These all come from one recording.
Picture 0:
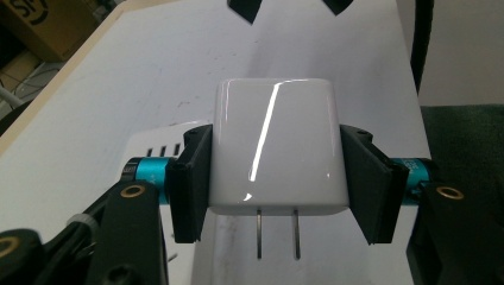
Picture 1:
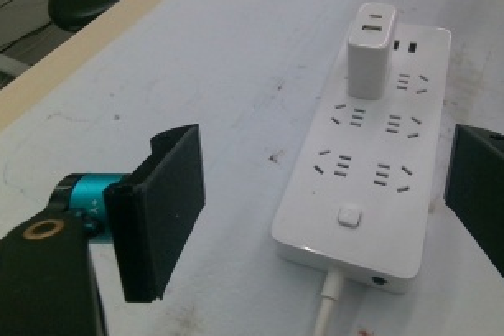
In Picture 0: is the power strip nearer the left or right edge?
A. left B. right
A
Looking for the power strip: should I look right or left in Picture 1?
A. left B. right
B
